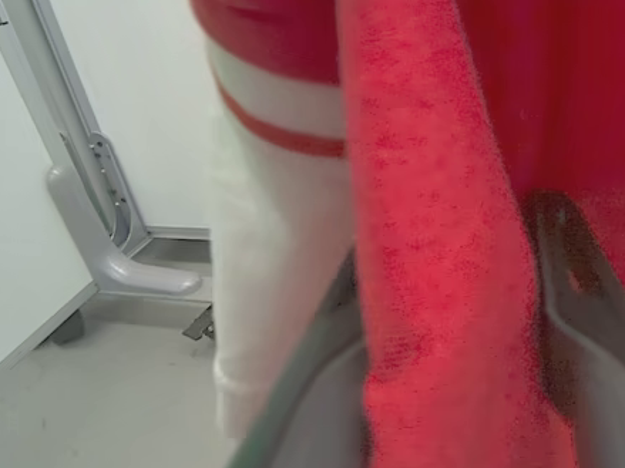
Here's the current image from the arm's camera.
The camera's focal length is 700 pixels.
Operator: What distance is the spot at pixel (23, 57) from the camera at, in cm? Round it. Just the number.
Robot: 90
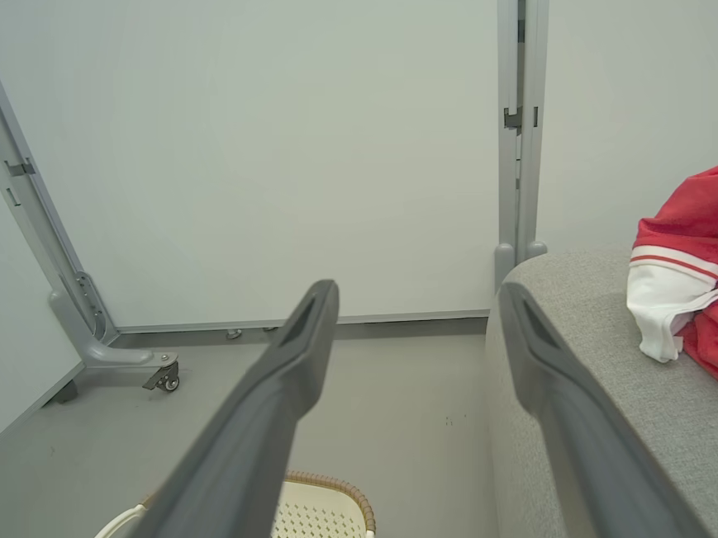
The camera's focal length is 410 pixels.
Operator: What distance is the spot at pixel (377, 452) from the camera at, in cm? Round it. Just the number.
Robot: 70
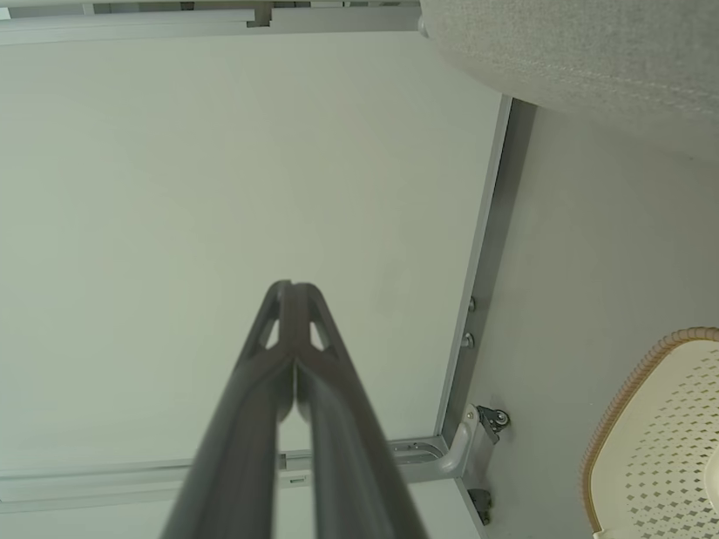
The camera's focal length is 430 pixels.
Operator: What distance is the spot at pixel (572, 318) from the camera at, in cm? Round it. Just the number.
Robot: 77
